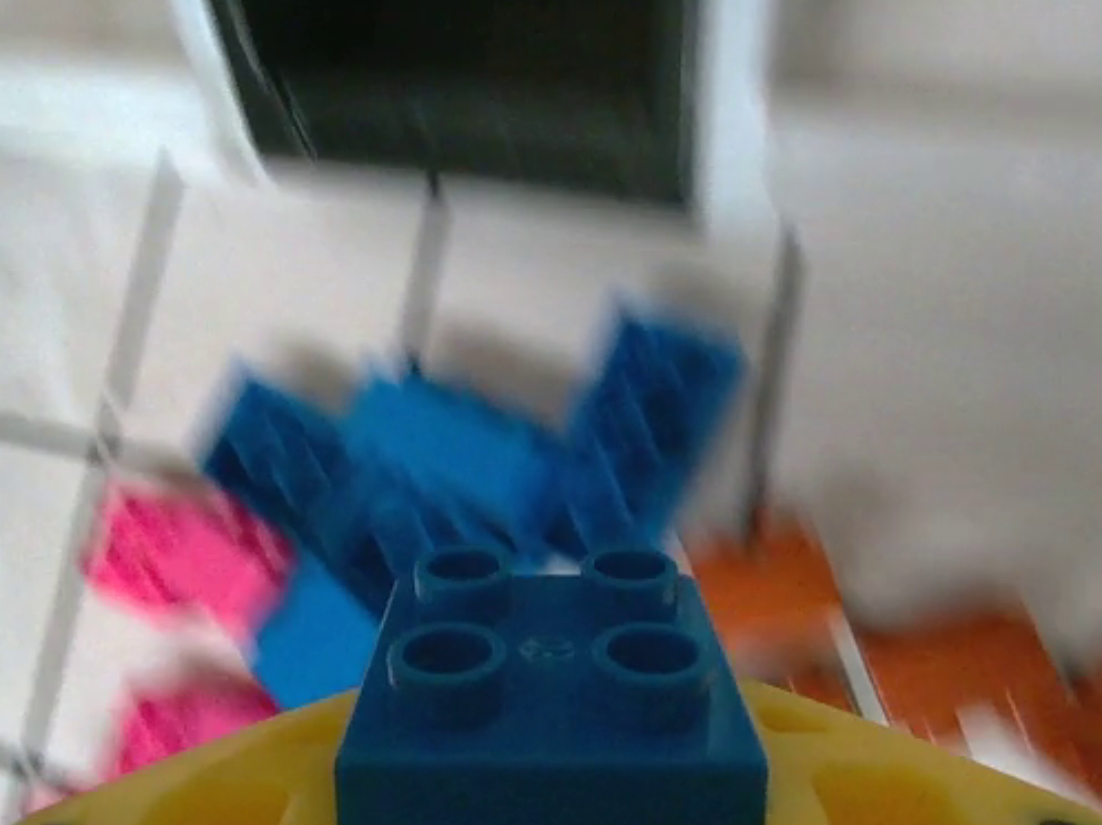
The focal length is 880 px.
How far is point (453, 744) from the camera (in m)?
0.066
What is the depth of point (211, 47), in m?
0.215
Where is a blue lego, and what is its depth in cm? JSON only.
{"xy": [551, 757], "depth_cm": 6.4}
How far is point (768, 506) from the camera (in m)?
0.211
